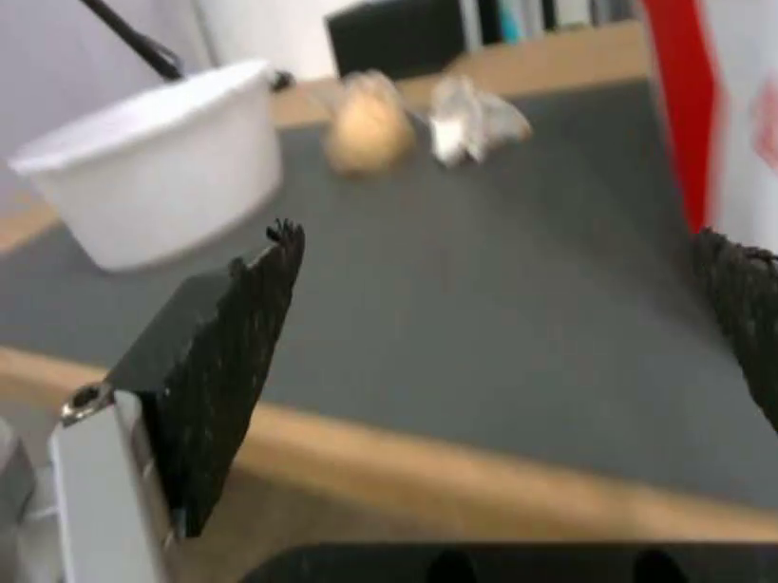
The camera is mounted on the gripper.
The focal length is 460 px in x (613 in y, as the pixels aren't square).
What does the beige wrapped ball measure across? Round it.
0.08 metres
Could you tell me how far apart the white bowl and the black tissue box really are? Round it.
0.44 metres
